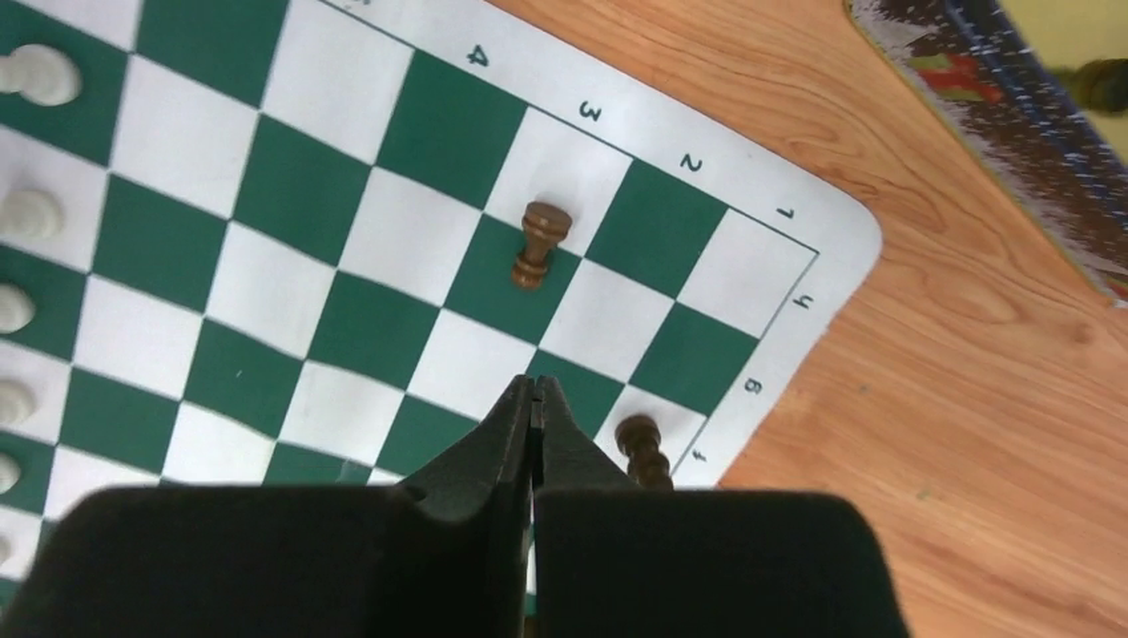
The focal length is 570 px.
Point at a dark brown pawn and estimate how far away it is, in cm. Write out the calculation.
Location: (546, 222)
Opposite edges: (518, 284), (553, 207)
Size in pixels = √((553 − 518)² + (284 − 207)²) = 85 px
Real size ≈ 2.9 cm
Depth = focal length × real size / size in pixels = 570 × 2.9 / 85 = 19.4 cm
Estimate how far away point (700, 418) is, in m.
0.22
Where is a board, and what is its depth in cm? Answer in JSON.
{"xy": [303, 149], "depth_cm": 17.8}
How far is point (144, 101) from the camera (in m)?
0.17
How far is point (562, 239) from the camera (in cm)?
19.0
